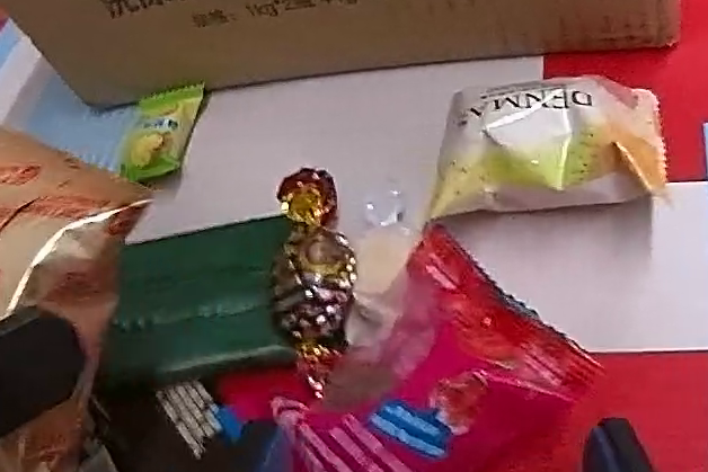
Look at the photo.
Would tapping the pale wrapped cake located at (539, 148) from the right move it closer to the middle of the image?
yes
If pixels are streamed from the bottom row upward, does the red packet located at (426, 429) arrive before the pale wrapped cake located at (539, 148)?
yes
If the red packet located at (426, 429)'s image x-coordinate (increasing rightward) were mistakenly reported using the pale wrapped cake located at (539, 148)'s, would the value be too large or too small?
too large
